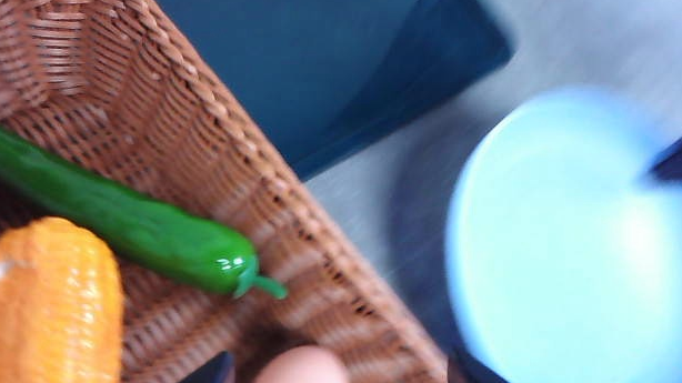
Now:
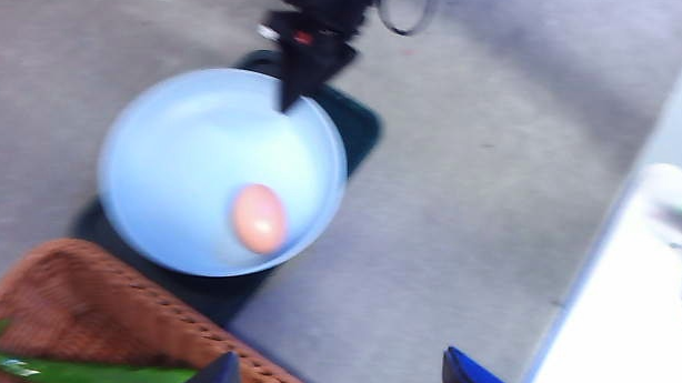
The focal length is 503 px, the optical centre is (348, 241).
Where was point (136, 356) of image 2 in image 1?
[133, 186]
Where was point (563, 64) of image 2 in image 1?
out of view
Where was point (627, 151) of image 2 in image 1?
out of view
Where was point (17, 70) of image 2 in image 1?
out of view
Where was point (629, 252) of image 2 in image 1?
out of view
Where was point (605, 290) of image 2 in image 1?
out of view
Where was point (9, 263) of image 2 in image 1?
out of view
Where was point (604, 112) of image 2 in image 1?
out of view
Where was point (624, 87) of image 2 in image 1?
out of view
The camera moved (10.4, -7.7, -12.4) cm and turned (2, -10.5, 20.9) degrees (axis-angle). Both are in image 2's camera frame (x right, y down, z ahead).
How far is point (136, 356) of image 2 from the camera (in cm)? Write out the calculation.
Same point in image 1: (133, 186)
Lens distortion: small
Corrected for the turn = (133, 186) rotated by (-2, 10.5, -20.9) degrees = (232, 266)
Disparity in x = 232 − 136 = 96 px
Pixels from centre = 232 − 348 = -116 px
Depth = (focal length × move right − pixels from centre × move ahead) ÷ disparity = (503 × 10.4 − (-116) × (-12.4)) ÷ 96 = (5231.2 − 1438.4) ÷ 96 = 3792.8 ÷ 96 = 39.5 cm
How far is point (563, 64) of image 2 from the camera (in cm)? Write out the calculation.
Same point in image 1: out of view, so can't triangulate
Estimated depth ≈ 54.7 cm
